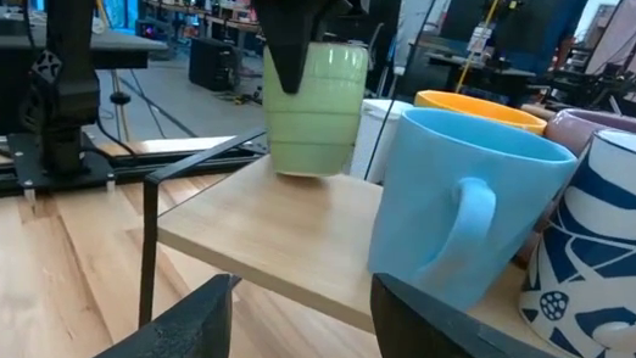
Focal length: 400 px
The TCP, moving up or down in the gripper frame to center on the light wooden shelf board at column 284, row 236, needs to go 5 centimetres down.
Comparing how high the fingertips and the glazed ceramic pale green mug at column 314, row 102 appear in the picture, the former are lower.
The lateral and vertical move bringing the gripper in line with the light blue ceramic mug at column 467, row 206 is 7 centimetres to the right and 0 centimetres up.
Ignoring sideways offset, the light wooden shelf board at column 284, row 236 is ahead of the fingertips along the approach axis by 16 centimetres.
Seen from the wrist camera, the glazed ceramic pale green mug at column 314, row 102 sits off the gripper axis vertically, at 3 centimetres up.
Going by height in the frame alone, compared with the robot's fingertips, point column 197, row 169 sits higher.
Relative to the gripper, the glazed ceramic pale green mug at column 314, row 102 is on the right.
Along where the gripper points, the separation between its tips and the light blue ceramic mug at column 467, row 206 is 6 centimetres.
